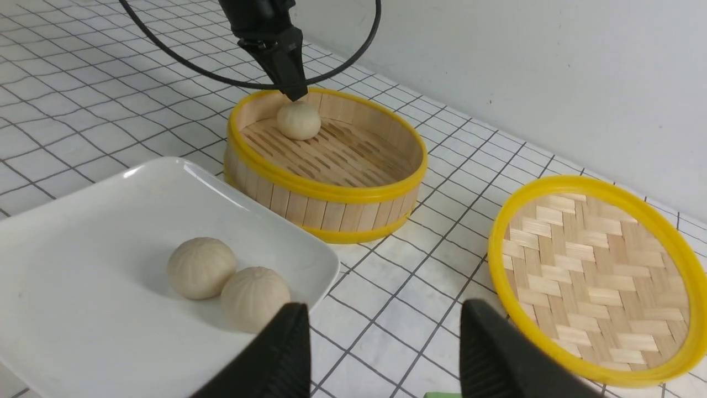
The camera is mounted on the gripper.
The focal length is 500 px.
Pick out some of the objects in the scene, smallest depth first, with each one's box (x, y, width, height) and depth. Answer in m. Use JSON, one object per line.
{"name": "white tray", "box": [0, 158, 339, 240], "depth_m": 0.379}
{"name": "woven bamboo steamer lid", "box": [489, 176, 218, 211], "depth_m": 0.500}
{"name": "round bamboo steamer basket", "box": [224, 87, 204, 156], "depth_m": 0.555}

